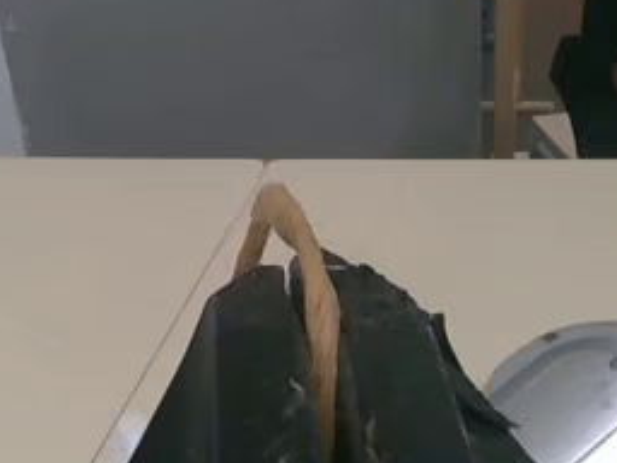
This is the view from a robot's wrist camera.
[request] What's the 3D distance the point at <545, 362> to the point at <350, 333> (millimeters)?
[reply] 164 mm.
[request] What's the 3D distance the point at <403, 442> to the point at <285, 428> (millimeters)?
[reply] 8 mm.
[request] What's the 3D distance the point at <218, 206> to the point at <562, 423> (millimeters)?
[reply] 452 mm.
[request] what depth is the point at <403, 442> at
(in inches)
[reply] 2.6 in.
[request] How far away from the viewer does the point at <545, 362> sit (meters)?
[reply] 0.230 m.
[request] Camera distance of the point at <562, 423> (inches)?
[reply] 8.4 in.
